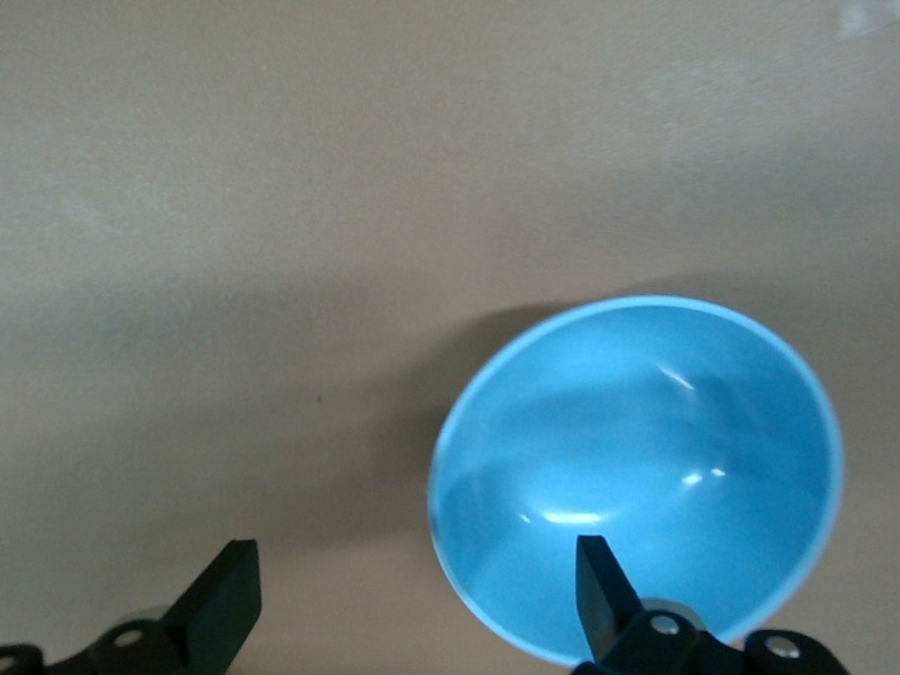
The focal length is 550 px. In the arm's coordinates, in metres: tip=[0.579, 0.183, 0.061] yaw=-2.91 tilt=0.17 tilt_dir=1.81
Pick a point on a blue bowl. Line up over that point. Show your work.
Blue bowl: pixel (651, 422)
Spot straight below the gripper: (429, 449)
Error right in the image ≈ 0.092 m
Error up in the image ≈ 0.013 m
Image right, in the arm's axes = (cos(yaw), sin(yaw)) = (cos(-2.91), sin(-2.91)) = (-0.973, -0.230)
Image up, in the arm's axes = (-sin(yaw), cos(yaw)) = (0.230, -0.973)
Move = error right × image right + error up × image up = 0.092 × (-0.973, -0.230) + 0.013 × (0.230, -0.973) = (-0.087, -0.034) m
Goal = tip + move = (0.579, 0.183) + (-0.087, -0.034) = (0.492, 0.149) m
Length of the move = √((-0.087)² + (-0.034)²) = 0.093 m
Lined up already (within 0.02 m)? 0.093 ≥ 0.02, so no
